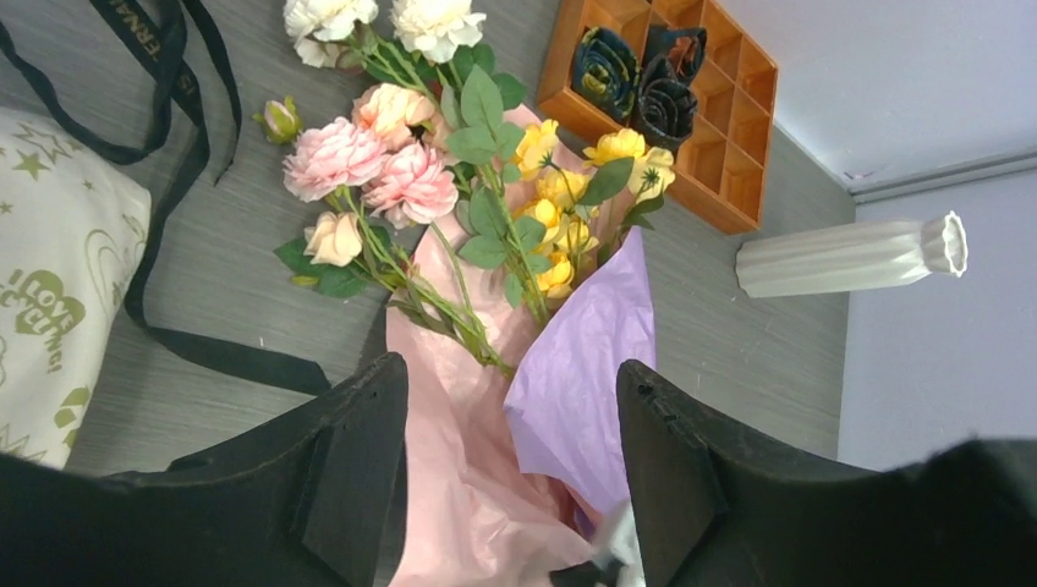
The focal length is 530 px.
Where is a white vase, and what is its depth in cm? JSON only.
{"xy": [866, 256], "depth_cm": 59.6}
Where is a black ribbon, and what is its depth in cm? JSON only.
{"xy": [157, 42], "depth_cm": 36.0}
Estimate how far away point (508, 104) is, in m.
0.44
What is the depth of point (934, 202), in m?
0.89
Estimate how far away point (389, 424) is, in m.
0.12
